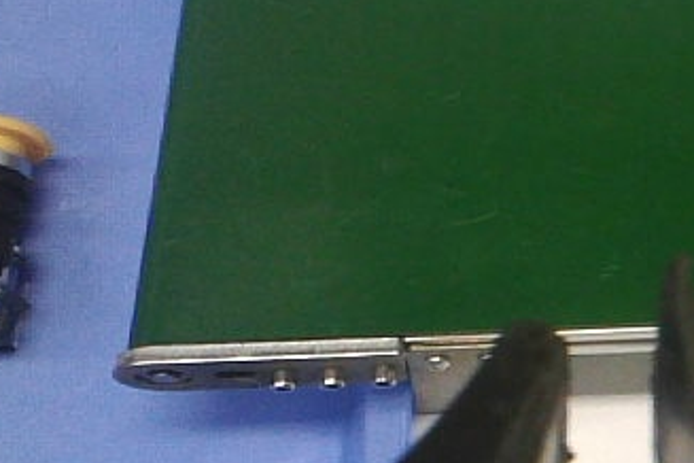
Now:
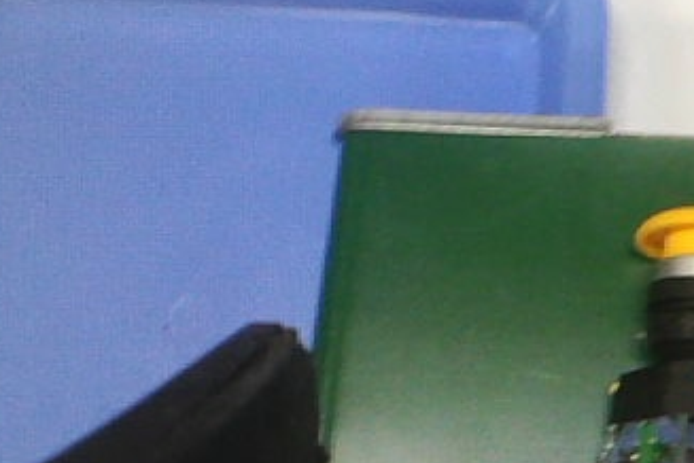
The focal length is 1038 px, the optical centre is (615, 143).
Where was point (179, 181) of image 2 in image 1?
[45, 43]
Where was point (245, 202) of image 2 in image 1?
[105, 57]
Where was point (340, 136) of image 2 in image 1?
out of view
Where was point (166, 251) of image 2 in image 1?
[33, 97]
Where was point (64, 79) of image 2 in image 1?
out of view
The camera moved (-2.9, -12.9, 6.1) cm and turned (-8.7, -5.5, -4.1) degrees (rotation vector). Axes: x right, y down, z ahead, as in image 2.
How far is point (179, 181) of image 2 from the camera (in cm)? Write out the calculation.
Same point in image 1: (45, 43)
Lens distortion: small
With the camera's turn undone = (45, 43) rotated by (8.7, 5.5, 4.1) degrees = (168, -148)
Parallax in y = -148 - 181 = -329 px
Pixels from centre = -148 - 143 = -291 px
Depth = (focal length * move down - pixels from centre * move ahead) / parallax = (1038 * (-12.9) - (-291) * 6.1) / (-329) = (-13390.2 - (-1775.1)) / (-329) = -11615.1 / (-329) = 35.3 cm
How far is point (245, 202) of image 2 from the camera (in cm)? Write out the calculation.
Same point in image 1: (105, 57)
Lens distortion: small
With the camera's turn undone = (105, 57) rotated by (8.7, 5.5, 4.1) degrees = (225, -131)
Parallax in y = -131 - 202 = -333 px
Pixels from centre = -131 - 143 = -274 px
Depth = (focal length * move down - pixels from centre * move ahead) / parallax = (1038 * (-12.9) - (-274) * 6.1) / (-333) = (-13390.2 - (-1671.4)) / (-333) = -11718.8 / (-333) = 35.2 cm
